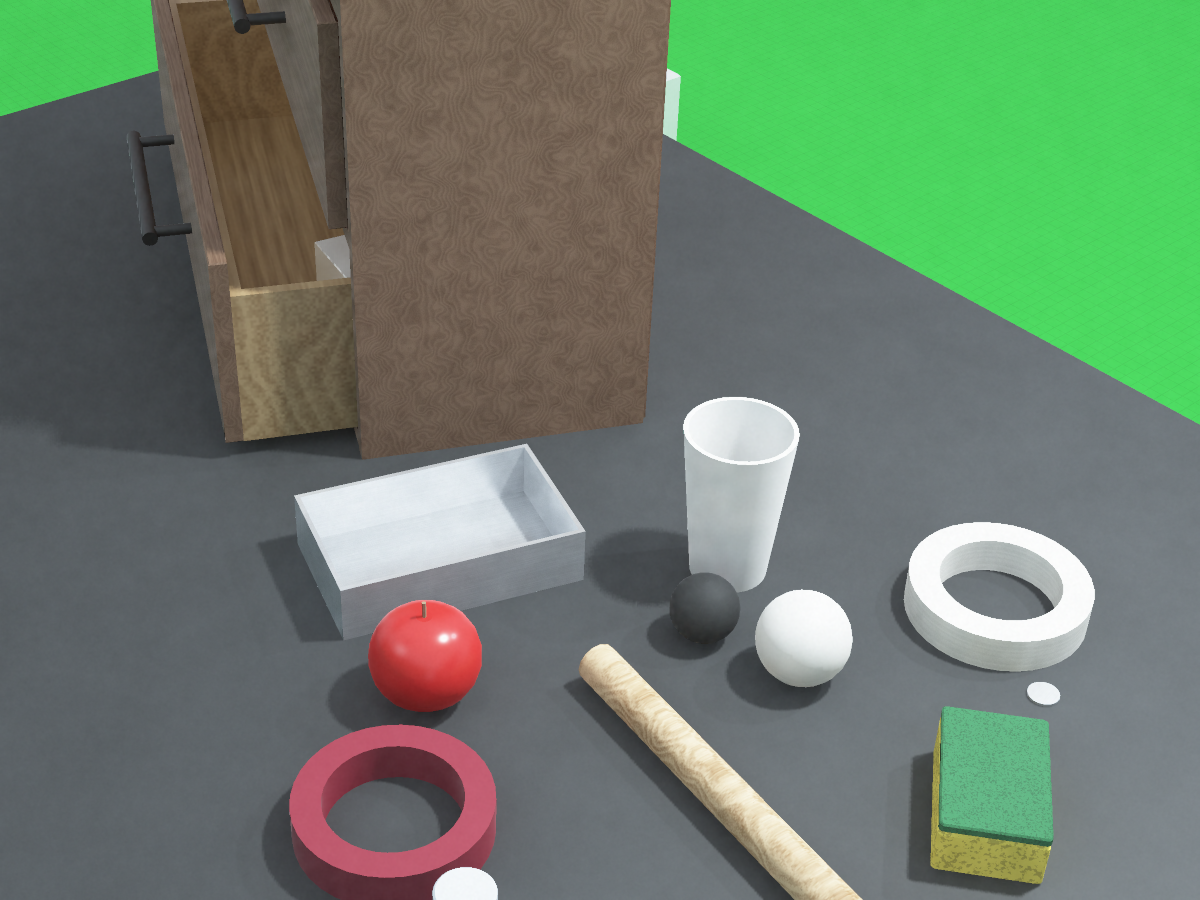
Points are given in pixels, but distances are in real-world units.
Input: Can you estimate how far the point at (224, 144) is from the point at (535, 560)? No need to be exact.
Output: ~62 centimetres
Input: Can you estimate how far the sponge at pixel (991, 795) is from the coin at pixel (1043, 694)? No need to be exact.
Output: ~13 centimetres
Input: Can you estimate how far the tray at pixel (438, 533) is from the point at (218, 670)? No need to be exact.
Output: ~18 centimetres
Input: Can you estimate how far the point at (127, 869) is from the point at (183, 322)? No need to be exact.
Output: ~53 centimetres
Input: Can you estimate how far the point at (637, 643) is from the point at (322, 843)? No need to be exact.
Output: ~25 centimetres
